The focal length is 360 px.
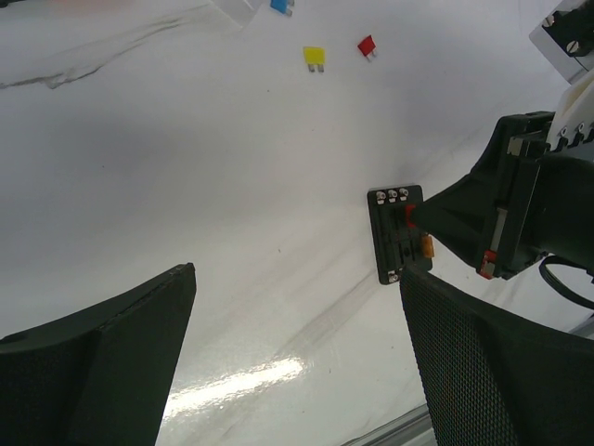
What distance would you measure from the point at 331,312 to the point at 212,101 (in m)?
0.187

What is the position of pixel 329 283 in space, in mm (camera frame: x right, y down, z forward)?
(26, 49, 299)

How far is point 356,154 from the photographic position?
32.2 cm

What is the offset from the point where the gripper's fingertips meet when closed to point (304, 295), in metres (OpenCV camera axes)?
(0.012, 0.037, 0.137)

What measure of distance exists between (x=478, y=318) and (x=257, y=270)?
7.70 inches

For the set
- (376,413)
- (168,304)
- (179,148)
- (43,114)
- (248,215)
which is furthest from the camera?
(376,413)

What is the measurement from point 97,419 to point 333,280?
22.7 centimetres

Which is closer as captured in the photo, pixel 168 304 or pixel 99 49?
pixel 168 304

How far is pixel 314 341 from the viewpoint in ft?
0.946

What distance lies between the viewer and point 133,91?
0.740 feet

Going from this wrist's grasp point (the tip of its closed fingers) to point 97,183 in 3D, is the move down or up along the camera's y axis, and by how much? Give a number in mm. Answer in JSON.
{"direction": "up", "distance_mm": 42}

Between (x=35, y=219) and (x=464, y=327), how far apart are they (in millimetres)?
215

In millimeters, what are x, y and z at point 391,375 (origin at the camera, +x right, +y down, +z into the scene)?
(86, 139, 332)

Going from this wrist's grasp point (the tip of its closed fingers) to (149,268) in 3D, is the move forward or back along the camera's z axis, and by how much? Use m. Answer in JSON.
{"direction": "forward", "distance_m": 0.077}

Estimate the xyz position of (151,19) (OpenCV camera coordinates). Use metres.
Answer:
(-0.094, -0.133, 0.233)

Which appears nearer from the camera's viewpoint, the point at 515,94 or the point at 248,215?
the point at 248,215

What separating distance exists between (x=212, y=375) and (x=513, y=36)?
1.820ft

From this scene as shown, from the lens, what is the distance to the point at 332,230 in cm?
30.4

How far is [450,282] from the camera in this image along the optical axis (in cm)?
38.6

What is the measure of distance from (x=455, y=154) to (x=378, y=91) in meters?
0.125

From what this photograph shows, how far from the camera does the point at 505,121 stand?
0.211 metres

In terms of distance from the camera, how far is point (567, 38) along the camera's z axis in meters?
0.185

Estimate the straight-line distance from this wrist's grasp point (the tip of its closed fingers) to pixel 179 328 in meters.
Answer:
0.046

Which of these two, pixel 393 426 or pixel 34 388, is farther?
pixel 393 426

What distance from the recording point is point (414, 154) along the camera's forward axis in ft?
1.194

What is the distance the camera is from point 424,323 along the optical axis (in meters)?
0.115

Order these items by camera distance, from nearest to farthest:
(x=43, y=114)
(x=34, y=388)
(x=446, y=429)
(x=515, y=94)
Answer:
(x=34, y=388) → (x=446, y=429) → (x=43, y=114) → (x=515, y=94)
